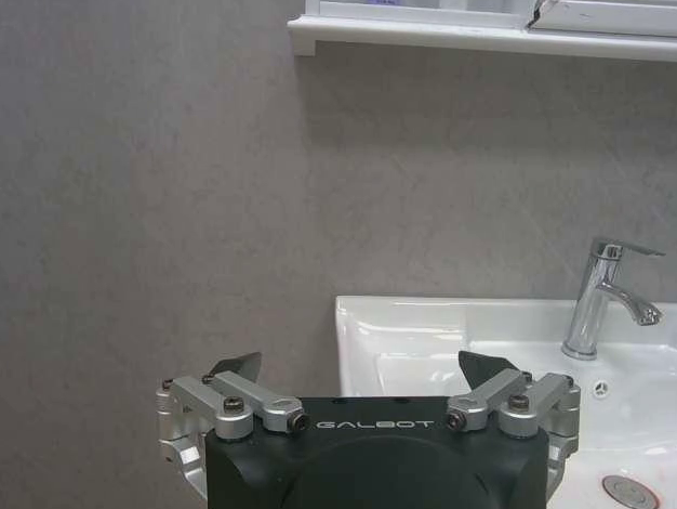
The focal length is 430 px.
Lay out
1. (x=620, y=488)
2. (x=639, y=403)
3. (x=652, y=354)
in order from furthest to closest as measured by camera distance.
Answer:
(x=652, y=354) > (x=639, y=403) > (x=620, y=488)

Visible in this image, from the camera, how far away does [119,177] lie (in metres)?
0.64

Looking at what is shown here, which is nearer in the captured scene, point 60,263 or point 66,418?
point 60,263

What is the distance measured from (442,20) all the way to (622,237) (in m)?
0.46

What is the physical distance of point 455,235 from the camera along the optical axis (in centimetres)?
68.0

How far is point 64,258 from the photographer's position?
658 millimetres

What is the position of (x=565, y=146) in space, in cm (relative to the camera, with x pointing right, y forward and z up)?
(35.0, 65.4, 16.6)

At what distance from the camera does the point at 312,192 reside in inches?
25.76

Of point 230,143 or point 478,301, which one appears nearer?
point 230,143

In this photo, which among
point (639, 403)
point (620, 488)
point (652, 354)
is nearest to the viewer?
point (620, 488)

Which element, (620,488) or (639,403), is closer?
(620,488)

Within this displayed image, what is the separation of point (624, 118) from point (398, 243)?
15.47 inches

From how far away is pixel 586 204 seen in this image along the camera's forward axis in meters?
0.68

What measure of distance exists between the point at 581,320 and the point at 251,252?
521mm

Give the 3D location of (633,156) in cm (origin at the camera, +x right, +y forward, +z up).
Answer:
(46.3, 66.2, 15.4)

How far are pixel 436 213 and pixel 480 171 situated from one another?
0.304 ft

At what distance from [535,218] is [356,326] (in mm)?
336

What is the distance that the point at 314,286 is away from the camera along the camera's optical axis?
0.69 m

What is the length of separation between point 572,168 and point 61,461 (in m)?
1.00

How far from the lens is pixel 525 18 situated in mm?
512

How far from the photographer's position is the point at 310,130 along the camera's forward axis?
0.63m

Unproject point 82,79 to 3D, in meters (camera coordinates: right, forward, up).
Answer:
(-0.362, 0.601, 0.247)

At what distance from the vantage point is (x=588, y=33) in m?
0.52
